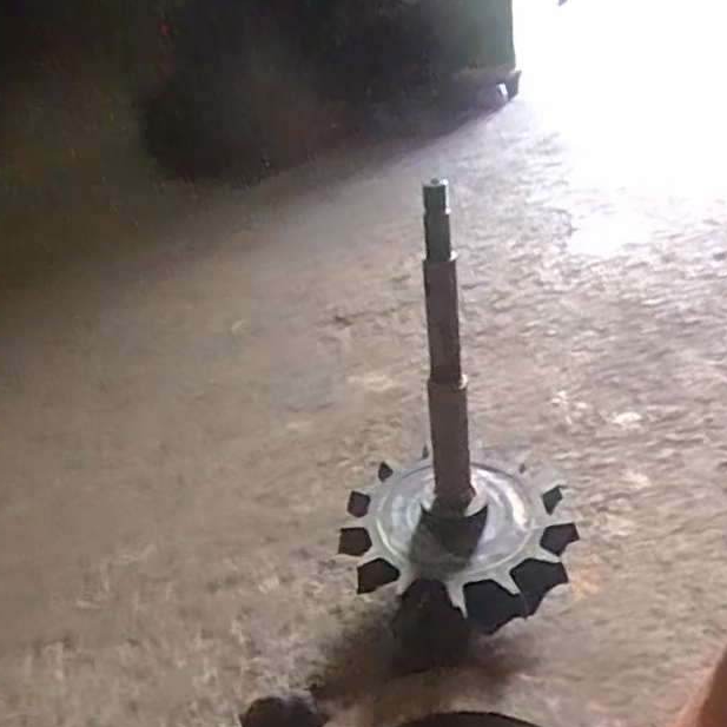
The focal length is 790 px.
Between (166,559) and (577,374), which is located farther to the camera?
(577,374)

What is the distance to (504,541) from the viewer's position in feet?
2.64

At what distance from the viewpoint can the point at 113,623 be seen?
93.4 centimetres

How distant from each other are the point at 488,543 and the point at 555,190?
4.363ft

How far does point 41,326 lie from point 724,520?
1128mm

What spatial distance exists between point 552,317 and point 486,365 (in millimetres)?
246

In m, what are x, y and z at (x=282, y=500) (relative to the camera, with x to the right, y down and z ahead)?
(-0.111, 0.186, 1.086)

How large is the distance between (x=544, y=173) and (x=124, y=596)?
4.923 feet

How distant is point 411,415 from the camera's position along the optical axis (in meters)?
1.21

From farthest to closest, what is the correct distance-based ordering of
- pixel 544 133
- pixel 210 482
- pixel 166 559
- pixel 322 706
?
pixel 544 133 → pixel 210 482 → pixel 166 559 → pixel 322 706

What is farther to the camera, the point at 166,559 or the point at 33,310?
the point at 33,310

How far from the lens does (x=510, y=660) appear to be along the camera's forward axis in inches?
31.55

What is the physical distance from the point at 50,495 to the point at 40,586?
0.17 metres

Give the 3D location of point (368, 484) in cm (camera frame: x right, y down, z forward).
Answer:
(0.7, 16.8, 110.2)

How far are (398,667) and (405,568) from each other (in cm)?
12.1

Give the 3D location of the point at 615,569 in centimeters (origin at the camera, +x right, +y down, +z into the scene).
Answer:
(28.8, 23.5, 90.5)

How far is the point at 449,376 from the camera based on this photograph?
28.79 inches

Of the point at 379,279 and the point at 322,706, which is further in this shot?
the point at 379,279

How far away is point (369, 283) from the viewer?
5.653 ft

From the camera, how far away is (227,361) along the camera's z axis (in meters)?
1.46

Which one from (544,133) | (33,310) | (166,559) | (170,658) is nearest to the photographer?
(170,658)

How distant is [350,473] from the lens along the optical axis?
1123mm

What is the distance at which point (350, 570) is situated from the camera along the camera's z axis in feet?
3.14
